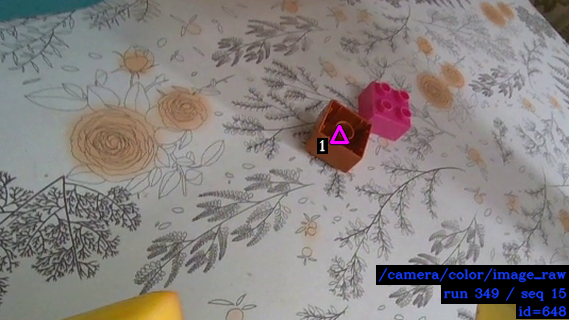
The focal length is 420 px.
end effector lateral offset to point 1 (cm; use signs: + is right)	0.8
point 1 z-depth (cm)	24.9
